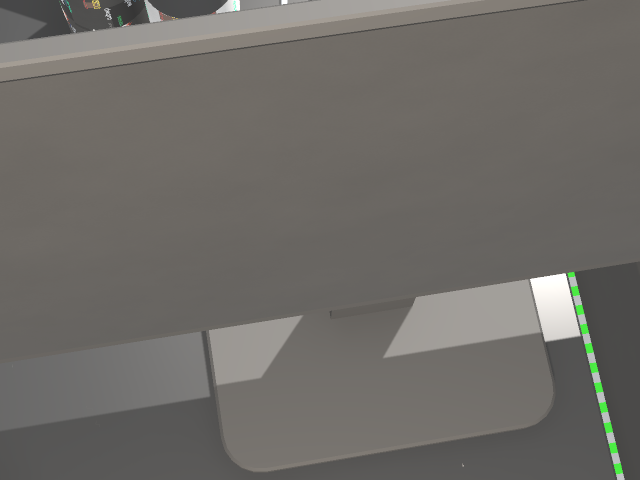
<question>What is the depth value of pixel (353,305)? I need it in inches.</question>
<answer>Estimated at 25.5 inches.</answer>
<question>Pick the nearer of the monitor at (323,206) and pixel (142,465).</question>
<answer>The monitor at (323,206).</answer>
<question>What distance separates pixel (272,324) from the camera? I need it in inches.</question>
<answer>About 28.0 inches from the camera.</answer>
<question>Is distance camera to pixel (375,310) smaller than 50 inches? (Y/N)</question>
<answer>Y</answer>
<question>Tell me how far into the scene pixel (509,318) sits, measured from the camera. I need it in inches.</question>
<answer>Depth: 28.2 inches.</answer>
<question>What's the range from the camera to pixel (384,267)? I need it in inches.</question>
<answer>About 22.8 inches.</answer>
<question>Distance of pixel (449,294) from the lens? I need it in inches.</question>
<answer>Close to 28.3 inches.</answer>
